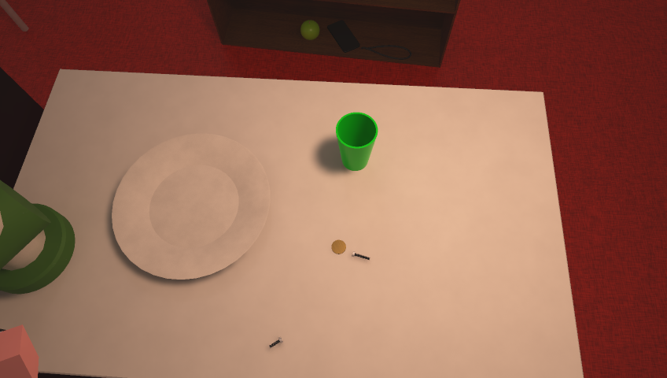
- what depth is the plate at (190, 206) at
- About 0.770 m.
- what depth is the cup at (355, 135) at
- About 0.781 m.
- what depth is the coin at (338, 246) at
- About 0.739 m.
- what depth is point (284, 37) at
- About 1.917 m.
